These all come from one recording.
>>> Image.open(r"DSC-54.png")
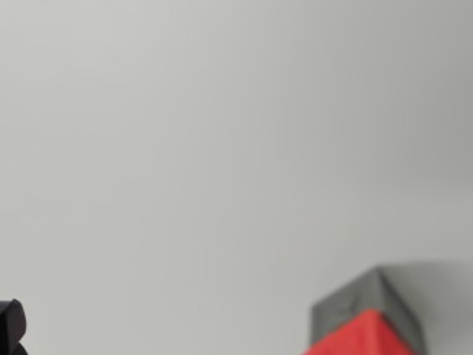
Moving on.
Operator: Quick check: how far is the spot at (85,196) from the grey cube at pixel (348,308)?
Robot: ~179 mm.
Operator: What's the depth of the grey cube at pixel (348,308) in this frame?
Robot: ~426 mm.
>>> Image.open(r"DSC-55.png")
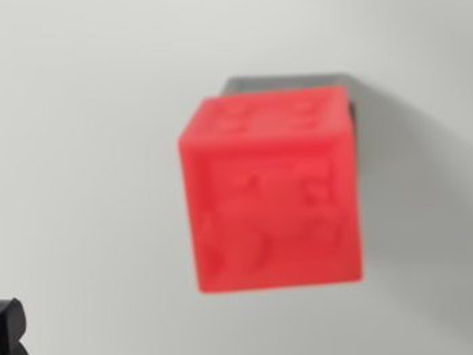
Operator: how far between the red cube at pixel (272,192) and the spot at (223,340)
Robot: ~163 mm.
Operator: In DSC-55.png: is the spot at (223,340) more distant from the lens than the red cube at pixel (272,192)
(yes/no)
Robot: Yes.
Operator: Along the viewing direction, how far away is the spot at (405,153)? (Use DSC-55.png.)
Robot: ~314 mm.
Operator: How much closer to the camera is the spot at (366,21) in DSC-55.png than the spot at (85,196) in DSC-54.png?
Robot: 155 mm.
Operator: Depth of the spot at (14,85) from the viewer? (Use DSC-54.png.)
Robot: ~429 mm.
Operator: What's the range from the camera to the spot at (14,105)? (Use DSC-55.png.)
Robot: ~327 mm.
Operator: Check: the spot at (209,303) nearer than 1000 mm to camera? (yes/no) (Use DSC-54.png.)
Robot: Yes.
